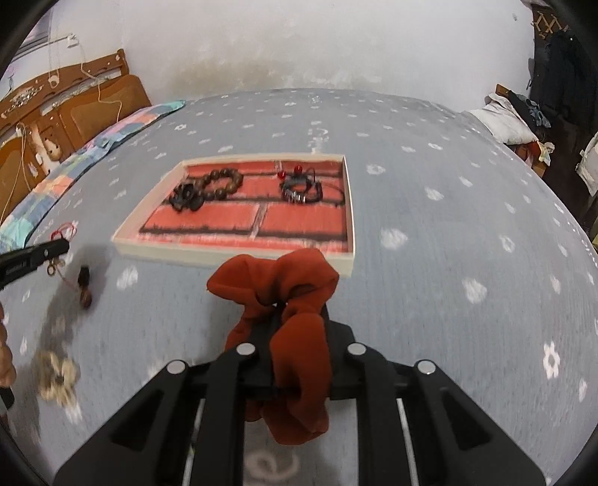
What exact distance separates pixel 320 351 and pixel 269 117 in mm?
809

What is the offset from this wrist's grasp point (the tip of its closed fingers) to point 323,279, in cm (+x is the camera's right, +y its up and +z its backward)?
(1.0, 2.1, 2.1)

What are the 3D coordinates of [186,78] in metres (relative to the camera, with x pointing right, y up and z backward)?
(-0.772, 1.144, -1.122)

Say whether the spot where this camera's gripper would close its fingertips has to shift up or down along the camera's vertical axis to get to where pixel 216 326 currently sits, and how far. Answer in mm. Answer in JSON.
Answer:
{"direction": "down", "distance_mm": 41}

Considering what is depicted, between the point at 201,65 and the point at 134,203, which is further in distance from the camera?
the point at 201,65

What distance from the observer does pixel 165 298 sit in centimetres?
22.6

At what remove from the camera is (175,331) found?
197mm

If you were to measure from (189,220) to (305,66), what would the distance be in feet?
4.343

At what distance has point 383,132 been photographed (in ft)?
1.908

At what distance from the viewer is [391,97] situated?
1.068 m

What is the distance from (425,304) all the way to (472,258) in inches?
4.72

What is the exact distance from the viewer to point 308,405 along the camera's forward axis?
0.207 ft

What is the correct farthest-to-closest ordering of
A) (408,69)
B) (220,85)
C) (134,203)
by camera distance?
(220,85)
(408,69)
(134,203)

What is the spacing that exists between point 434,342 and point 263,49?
1.576 metres

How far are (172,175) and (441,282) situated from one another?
0.479m

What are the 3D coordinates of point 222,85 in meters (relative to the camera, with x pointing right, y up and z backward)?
(-0.506, 1.058, -1.186)

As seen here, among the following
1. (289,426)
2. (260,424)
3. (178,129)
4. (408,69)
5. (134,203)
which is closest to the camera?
(289,426)

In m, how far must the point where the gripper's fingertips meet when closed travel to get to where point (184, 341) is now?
0.139

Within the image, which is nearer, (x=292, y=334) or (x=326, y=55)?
(x=292, y=334)

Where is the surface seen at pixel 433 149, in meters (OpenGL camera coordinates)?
(0.364, 0.261, -0.510)

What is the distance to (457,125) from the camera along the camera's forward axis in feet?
2.484

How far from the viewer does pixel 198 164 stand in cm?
41.9

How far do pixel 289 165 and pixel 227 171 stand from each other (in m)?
0.116

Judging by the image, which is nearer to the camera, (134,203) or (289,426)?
(289,426)

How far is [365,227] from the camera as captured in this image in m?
0.296

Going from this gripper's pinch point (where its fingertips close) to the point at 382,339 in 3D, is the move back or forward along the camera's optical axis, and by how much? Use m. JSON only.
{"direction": "forward", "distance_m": 0.057}

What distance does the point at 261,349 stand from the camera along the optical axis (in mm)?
78
